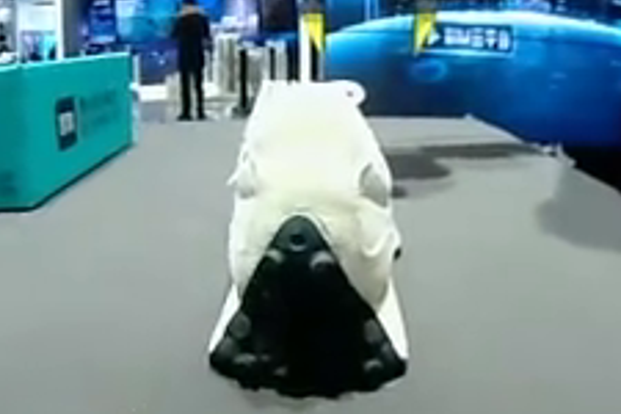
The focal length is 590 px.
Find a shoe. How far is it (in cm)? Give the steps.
Position in the image: (310, 324)
Opposite edges: (230, 240), (398, 240)
Span in the image = 398 - 230 = 168 px
Physical span: about 7.2 cm
Distance = focal length * physical span / span in the image = 590 * 7.2 / 168 = 25.3 cm
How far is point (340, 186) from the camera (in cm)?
23.2
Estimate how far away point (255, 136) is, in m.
0.241
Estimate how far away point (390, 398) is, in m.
0.244
